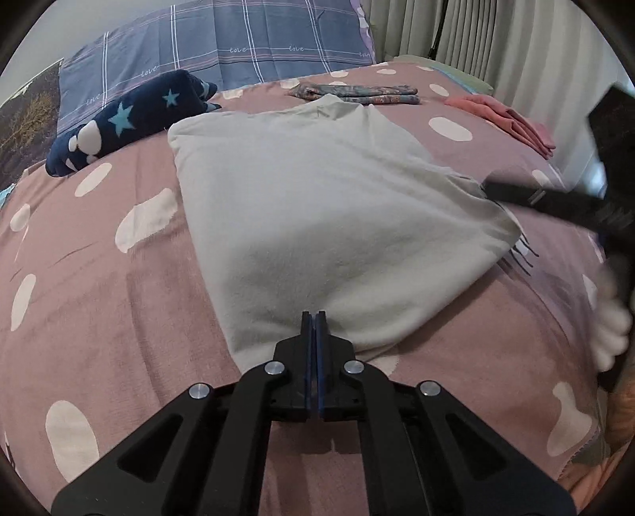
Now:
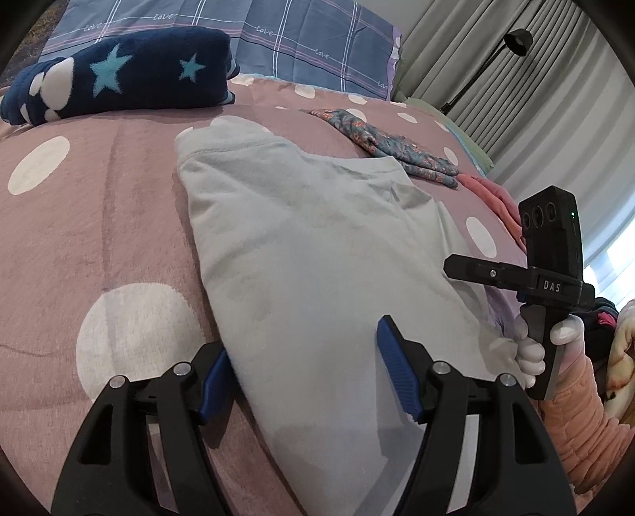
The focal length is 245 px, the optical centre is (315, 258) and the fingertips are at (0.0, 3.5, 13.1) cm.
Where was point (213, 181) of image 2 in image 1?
[185, 140]
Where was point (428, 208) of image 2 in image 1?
[354, 114]
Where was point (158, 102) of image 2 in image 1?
[160, 125]
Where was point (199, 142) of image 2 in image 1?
[174, 127]
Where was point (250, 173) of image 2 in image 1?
[207, 132]
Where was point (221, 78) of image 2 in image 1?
[194, 97]
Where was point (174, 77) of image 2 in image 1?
[163, 107]
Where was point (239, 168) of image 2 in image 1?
[200, 131]
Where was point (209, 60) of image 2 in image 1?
[180, 89]
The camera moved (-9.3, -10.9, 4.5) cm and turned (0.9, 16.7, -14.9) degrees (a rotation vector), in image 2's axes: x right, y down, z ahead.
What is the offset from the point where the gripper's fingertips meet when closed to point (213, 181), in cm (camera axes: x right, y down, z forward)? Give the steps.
In image 1: (185, 140)
Lens distortion: too large to triangulate
Estimated depth ≈ 11.3 cm
Right of the camera ≈ -5.2 cm
Down from the camera ≈ -3.9 cm
Offset = (right, down, depth) - fingertips = (-5.2, -3.9, 11.3) - (0.0, 3.5, 13.1) = (-5.2, -7.4, -1.8) cm
Would the fingertips close on that exact spot? no
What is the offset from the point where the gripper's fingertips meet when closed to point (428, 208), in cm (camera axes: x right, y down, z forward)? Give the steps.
In image 1: (354, 114)
Lens distortion: noticeable, but triangulation still works here
Corrected for the turn = (354, 114) rotated by (-0.9, -16.7, 14.9) degrees = (317, 128)
Disparity in x = 317 - 428 = -111 px
Pixels from centre = 317 - 315 = 2 px
Depth = (focal length · move right - pixels from centre · move ahead) / disparity = (245 · (-9.3) - 2 · 4.5) / (-111) = (-2278.5 - 9) / (-111) = -2287.5 / (-111) = 20.6 cm
Right of the camera ≈ 10.5 cm
Down from the camera ≈ -4.6 cm
Offset = (right, down, depth) - fingertips = (10.5, -4.6, 20.6) - (0.0, 3.5, 13.1) = (10.5, -8.1, 7.5) cm
Would the fingertips close on that exact spot? no
